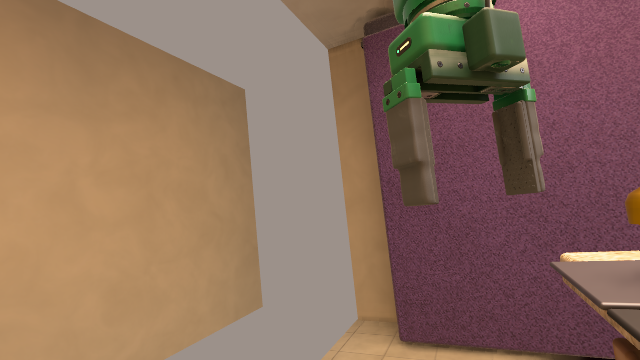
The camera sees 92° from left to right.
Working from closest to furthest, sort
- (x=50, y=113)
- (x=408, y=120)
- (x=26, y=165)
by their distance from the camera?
(x=408, y=120), (x=26, y=165), (x=50, y=113)

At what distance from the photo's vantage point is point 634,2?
176.8 centimetres

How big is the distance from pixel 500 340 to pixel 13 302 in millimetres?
2846

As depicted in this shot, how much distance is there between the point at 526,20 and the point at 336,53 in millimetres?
1583

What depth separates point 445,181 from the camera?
7.069 feet

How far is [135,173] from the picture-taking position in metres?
2.414

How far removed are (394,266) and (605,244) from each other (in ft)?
4.014

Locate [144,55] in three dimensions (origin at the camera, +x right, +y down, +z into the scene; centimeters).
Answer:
(-148.4, -105.3, 262.9)

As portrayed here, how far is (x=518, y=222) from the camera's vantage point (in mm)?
1959

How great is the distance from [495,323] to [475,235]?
0.562m

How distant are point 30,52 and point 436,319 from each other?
312.4 centimetres

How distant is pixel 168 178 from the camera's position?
2.676m

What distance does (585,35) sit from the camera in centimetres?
185.7

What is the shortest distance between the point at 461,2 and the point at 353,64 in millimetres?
2917

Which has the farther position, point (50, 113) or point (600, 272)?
point (50, 113)

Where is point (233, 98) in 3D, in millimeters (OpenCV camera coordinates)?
(-1005, -947, 3614)

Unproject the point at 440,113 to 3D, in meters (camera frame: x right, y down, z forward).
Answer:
(0.848, -0.468, 2.189)

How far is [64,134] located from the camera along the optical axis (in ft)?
6.615

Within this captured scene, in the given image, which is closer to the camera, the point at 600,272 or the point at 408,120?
the point at 408,120

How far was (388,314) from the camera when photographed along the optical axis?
2.713 m

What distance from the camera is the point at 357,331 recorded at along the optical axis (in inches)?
101.33

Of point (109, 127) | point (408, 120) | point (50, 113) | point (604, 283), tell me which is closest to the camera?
point (408, 120)

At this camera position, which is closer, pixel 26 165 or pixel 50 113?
pixel 26 165
